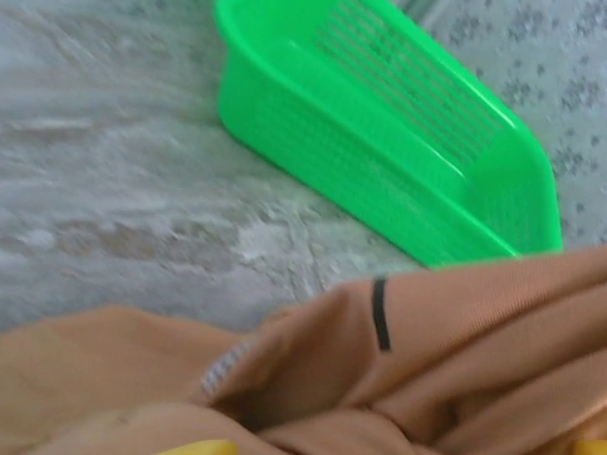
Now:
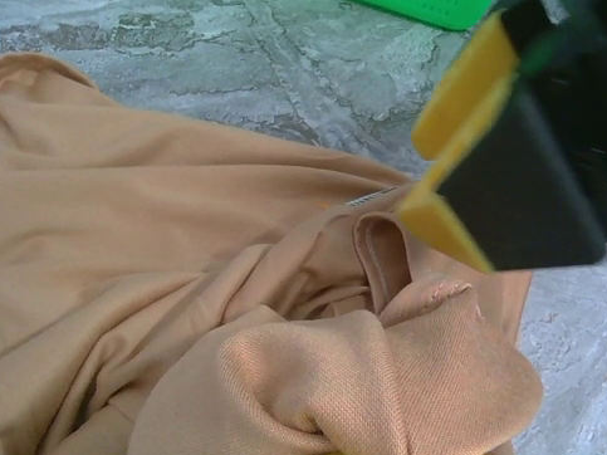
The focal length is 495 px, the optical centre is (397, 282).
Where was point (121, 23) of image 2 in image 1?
[173, 231]
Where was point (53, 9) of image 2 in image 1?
[116, 204]
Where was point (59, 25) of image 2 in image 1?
[116, 226]
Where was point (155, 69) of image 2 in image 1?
[190, 294]
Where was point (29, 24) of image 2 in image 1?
[89, 220]
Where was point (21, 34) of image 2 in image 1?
[78, 232]
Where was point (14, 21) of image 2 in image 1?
[76, 215]
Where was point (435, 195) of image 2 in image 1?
out of view
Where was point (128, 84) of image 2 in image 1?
[161, 309]
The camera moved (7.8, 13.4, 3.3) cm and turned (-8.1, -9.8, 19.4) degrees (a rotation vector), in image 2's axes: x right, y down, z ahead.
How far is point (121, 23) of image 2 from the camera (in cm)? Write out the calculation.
In image 1: (173, 231)
Lens distortion: small
With the camera's turn undone = (173, 231) rotated by (8.1, 9.8, -19.4) degrees = (250, 226)
Parallax in y = 226 - 23 = 203 px
Pixels from centre = 226 - 282 = -56 px
Depth = (focal length * move down - pixels from centre * move ahead) / parallax = (495 * 13.4 - (-56) * 3.3) / 203 = (6633 - (-184.8)) / 203 = 6817.8 / 203 = 33.6 cm
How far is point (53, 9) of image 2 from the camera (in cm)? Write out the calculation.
In image 1: (116, 204)
Lens distortion: small
With the camera's turn undone = (116, 204) rotated by (8.1, 9.8, -19.4) degrees = (194, 220)
Parallax in y = 220 - 9 = 211 px
Pixels from centre = 220 - 282 = -62 px
Depth = (focal length * move down - pixels from centre * move ahead) / parallax = (495 * 13.4 - (-62) * 3.3) / 211 = (6633 - (-204.6)) / 211 = 6837.6 / 211 = 32.4 cm
